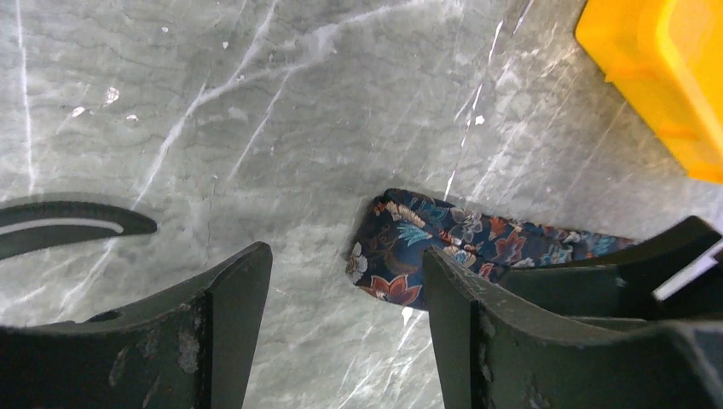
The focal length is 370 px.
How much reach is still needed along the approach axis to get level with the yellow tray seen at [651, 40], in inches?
5.4 in

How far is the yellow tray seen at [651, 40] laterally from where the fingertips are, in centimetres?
right: 18.0 cm

